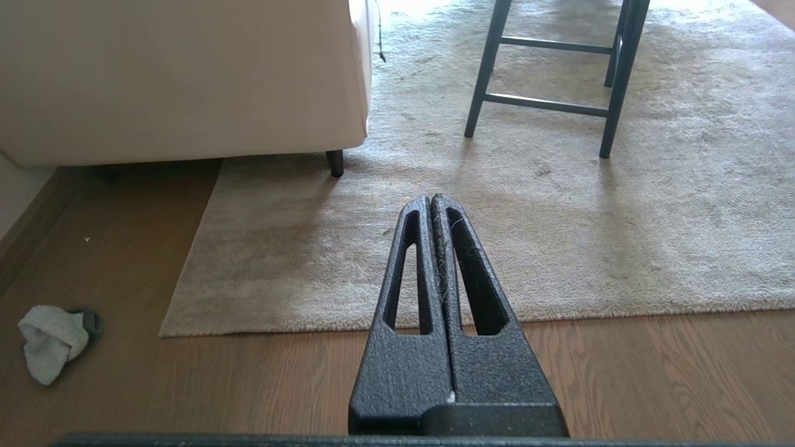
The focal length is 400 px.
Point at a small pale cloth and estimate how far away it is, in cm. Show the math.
Location: (51, 326)
Edge pixels: (26, 314), (71, 359)
Size in pixels = sqrt((71 - 26)^2 + (359 - 314)^2) = 64 px
True size: about 11.6 cm
Depth = focal length * true size / size in pixels = 400 * 11.6 / 64 = 72.5 cm
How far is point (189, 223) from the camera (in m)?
1.013
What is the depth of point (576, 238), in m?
0.913
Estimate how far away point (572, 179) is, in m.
1.029
